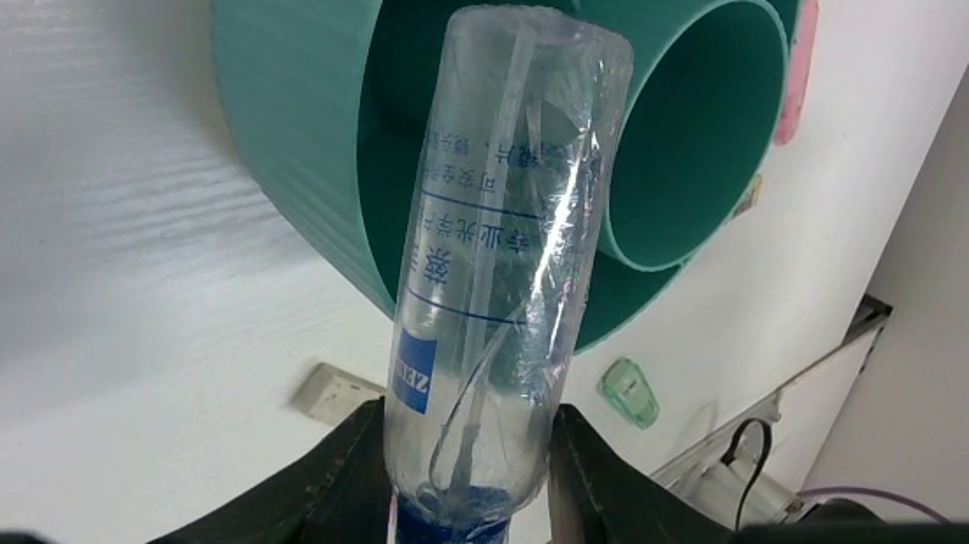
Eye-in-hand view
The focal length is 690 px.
<question>How far away does the teal bowl at (287, 120) sit from the point where this was shot? Tell me briefly.</question>
<answer>That's 14.0 centimeters.</answer>
<question>quick check: the teal bowl at (287, 120) left or right of the tool tip
Tell me briefly.</question>
<answer>Left, I think.</answer>
